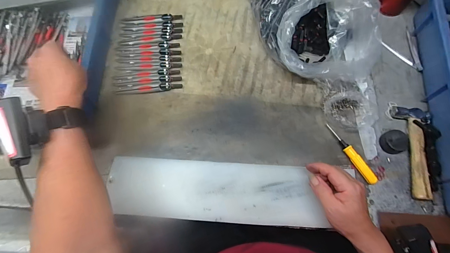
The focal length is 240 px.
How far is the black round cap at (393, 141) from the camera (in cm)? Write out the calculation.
Edge pixels: (378, 141), (409, 141)
Actual span parallel to the image plane ~ 5.1 cm
Span in the image = 409 - 378 = 31 px
Depth = focal length * actual span / span in the image = 240 * 5.1 / 31 = 39.5 cm
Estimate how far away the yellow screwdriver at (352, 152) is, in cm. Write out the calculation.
Edge pixels: (327, 123), (375, 184)
Actual span parallel to the image plane ~ 13.1 cm
Span in the image = sqrt((375 - 327)**2 + (184 - 123)**2) = 78 px
Depth = focal length * actual span / span in the image = 240 * 13.1 / 78 = 40.3 cm
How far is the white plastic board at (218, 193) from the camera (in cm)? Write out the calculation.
Edge pixels: (107, 185), (317, 198)
Actual span parallel to the image plane ~ 33.9 cm
Span in the image = sqrt((317 - 107)**2 + (198 - 185)**2) = 210 px
Depth = focal length * actual span / span in the image = 240 * 33.9 / 210 = 38.7 cm
